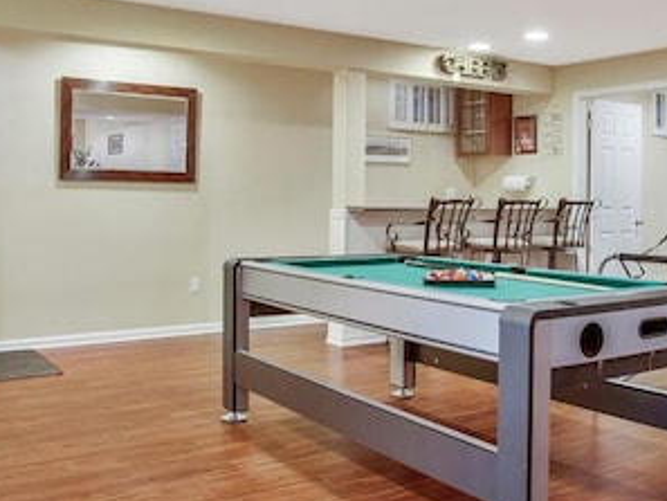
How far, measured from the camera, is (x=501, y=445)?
96.1 inches

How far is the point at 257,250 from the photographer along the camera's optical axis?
7066 mm

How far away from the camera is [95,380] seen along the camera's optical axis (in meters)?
5.14

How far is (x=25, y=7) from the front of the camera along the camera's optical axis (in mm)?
4841

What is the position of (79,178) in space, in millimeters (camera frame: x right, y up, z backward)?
(-1915, 560, -6277)

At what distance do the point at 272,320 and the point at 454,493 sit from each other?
4178 millimetres

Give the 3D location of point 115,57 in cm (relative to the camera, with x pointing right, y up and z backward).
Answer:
(-169, 152, -635)

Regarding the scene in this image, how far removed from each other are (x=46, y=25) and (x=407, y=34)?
2.51 meters

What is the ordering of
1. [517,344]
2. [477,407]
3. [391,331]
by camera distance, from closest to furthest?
[517,344] → [391,331] → [477,407]

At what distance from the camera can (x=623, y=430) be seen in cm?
390

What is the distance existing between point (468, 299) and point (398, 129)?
5.25m

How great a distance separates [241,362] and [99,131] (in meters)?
3.02

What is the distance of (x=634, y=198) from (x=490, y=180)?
1399mm

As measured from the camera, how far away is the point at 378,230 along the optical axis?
20.9 ft

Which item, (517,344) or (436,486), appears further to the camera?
(436,486)

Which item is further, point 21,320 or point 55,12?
point 21,320

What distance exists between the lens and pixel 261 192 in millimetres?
7057

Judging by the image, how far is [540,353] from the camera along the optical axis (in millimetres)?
2353

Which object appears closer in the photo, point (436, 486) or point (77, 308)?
point (436, 486)

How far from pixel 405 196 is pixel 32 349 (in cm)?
356

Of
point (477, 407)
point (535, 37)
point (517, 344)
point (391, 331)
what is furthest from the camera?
point (535, 37)

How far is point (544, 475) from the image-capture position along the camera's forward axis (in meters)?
2.40

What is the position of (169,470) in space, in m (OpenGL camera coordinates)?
(-0.66, -0.90, -3.47)
